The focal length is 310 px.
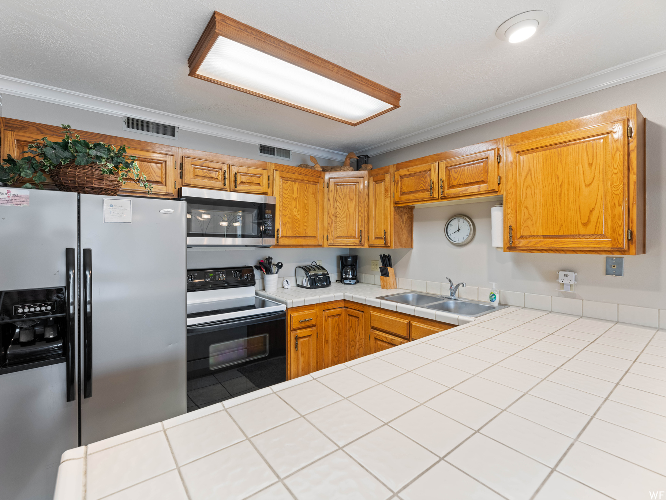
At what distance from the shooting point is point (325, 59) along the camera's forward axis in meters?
1.68

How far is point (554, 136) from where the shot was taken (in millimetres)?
1866

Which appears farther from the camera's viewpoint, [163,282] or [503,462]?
[163,282]

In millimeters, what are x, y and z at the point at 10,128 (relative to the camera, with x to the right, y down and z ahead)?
(-1894, -709, 1691)

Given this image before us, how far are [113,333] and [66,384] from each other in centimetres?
29

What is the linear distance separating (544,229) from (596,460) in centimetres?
153

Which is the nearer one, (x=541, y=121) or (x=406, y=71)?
(x=406, y=71)

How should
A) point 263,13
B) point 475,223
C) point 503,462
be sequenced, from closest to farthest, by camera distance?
point 503,462 < point 263,13 < point 475,223

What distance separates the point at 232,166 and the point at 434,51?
1614mm

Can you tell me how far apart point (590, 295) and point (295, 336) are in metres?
2.05

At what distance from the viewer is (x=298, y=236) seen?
112 inches

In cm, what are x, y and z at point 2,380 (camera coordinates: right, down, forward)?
(-151, 59, 131)

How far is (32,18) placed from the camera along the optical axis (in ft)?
4.28

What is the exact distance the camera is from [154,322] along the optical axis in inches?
66.3

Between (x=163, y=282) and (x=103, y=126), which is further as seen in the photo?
(x=103, y=126)

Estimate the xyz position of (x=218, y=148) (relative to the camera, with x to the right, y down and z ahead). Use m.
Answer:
(-1.03, -0.90, 2.66)

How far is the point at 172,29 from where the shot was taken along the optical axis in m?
1.40

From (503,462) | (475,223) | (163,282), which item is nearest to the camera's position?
(503,462)

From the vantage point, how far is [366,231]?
3.02 m

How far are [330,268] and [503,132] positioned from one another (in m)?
2.11

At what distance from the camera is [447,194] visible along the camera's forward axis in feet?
7.93

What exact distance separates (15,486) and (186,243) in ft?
4.46

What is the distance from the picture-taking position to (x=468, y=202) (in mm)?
2607
